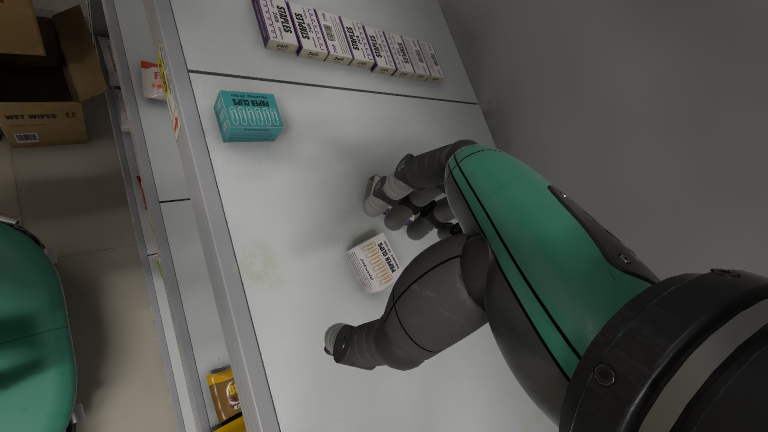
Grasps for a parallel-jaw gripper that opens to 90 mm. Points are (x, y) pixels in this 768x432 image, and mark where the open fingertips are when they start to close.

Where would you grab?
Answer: [[204, 95], [285, 139]]

